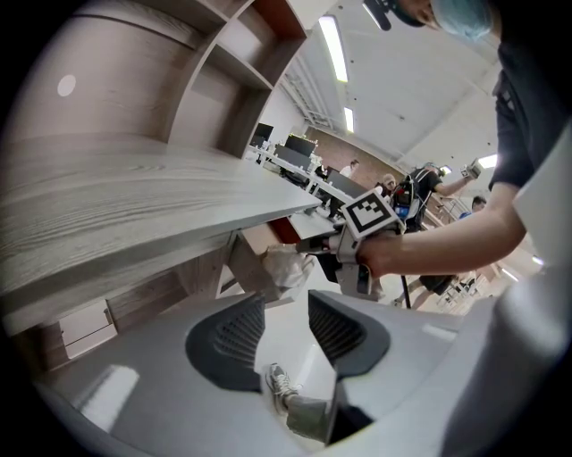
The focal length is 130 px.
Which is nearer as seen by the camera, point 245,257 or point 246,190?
point 246,190

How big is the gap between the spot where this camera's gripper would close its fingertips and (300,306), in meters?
0.970

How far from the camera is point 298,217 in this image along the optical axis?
247.6 centimetres

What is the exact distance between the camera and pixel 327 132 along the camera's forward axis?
171.02 inches

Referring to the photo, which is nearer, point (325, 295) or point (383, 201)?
point (325, 295)

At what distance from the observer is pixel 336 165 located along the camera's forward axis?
4.500m

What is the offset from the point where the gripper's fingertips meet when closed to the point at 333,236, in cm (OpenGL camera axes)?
(7.0, 3.7, -10.9)

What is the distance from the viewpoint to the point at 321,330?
91 mm

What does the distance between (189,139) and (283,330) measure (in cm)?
105.9

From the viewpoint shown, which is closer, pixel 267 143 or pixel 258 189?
pixel 258 189

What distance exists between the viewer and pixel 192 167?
16.8 cm

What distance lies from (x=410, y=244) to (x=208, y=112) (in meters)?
0.630

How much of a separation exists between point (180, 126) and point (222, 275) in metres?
0.465

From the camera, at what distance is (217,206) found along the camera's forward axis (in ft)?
0.384

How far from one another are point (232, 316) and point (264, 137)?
3405mm

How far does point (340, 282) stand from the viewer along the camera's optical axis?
0.192m

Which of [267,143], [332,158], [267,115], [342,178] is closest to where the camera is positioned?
[342,178]

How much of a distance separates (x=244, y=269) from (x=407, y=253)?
258 mm

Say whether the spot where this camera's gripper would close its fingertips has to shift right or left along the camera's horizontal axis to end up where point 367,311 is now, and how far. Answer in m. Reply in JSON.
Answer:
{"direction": "right", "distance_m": 0.041}

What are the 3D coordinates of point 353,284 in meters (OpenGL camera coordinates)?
(0.096, -0.084, -0.176)

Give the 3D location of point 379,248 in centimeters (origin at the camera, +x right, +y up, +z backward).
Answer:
(12.9, -3.0, -16.7)

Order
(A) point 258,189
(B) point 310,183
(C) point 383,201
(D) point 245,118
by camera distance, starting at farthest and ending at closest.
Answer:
(B) point 310,183 → (D) point 245,118 → (A) point 258,189 → (C) point 383,201

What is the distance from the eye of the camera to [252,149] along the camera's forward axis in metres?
2.811

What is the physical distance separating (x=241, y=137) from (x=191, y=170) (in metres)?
0.364

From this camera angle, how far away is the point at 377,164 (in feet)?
12.840

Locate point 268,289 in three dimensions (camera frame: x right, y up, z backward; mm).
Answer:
(-33, -108, -217)

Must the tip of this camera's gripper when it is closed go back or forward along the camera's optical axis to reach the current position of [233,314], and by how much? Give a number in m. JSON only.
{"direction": "back", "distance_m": 0.041}
